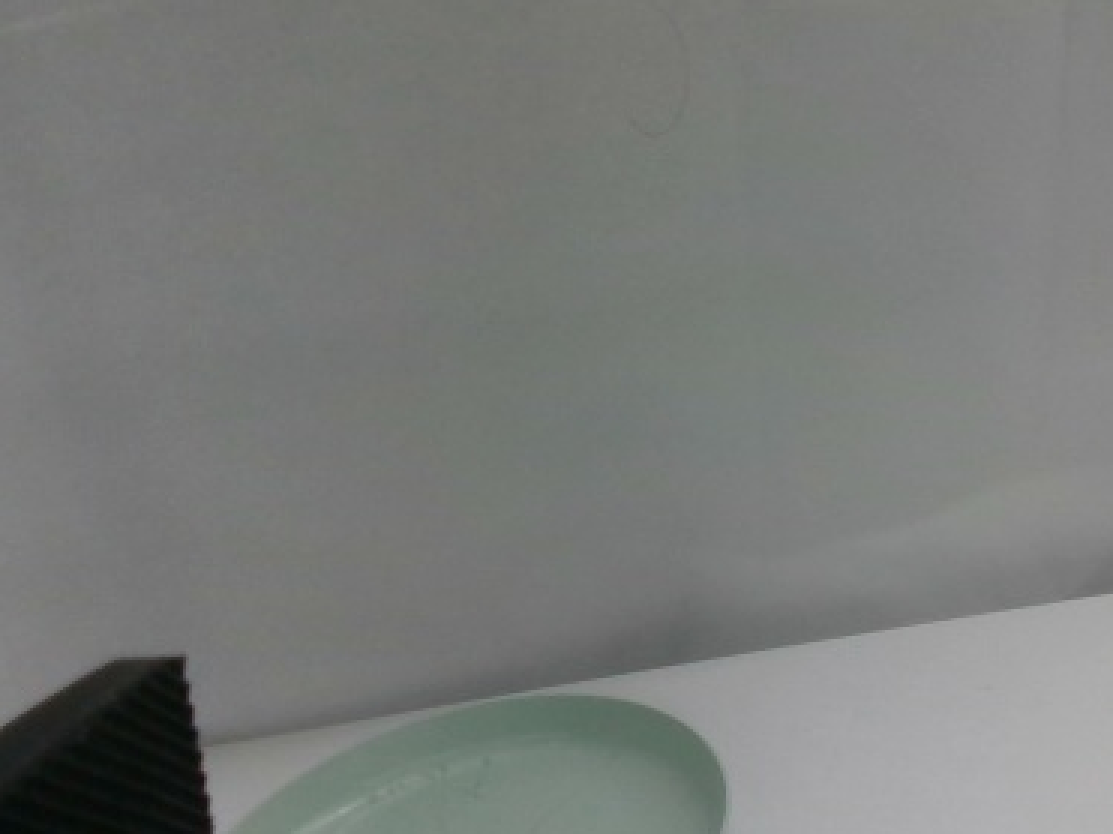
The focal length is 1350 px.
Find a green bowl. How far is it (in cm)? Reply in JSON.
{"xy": [526, 808], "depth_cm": 50.7}
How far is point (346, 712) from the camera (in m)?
0.622
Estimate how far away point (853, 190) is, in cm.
58.5
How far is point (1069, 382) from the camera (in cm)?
62.5
